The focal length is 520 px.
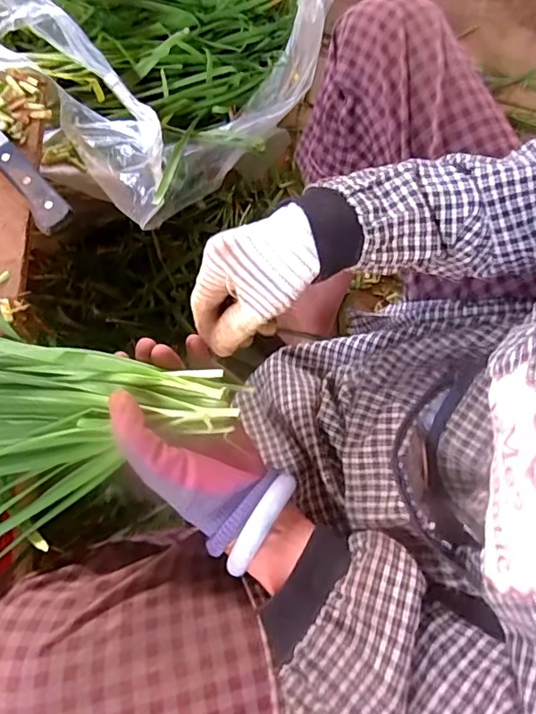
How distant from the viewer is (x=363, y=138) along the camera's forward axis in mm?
521

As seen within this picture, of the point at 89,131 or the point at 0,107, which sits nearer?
the point at 0,107

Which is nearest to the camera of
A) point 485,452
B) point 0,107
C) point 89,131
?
point 485,452

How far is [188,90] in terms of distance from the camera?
57.8cm

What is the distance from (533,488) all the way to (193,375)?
0.705ft

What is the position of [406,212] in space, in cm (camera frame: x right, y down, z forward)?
(9.0, -9.6, 34.3)

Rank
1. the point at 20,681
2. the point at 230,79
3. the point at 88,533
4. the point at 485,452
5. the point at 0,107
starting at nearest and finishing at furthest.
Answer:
the point at 20,681 < the point at 485,452 < the point at 0,107 < the point at 230,79 < the point at 88,533

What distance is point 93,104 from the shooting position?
1.799 feet

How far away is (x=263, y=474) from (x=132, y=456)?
0.09 meters

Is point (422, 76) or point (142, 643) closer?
point (142, 643)

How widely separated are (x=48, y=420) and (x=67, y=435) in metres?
0.02

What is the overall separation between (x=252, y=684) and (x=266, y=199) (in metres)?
0.70

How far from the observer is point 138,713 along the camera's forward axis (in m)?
0.32

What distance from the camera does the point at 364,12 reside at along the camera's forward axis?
473mm

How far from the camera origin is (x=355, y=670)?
31.2 centimetres

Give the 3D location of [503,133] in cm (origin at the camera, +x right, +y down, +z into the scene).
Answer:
(21.0, -20.1, 46.7)

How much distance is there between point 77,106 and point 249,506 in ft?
1.34

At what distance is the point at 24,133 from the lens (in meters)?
0.45

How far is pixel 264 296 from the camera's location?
35.3 centimetres

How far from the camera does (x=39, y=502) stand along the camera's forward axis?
0.36m

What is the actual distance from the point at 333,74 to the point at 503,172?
0.25 m

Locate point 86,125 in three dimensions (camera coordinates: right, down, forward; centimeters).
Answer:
(-18.5, -23.5, 49.1)

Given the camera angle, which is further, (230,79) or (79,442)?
(230,79)
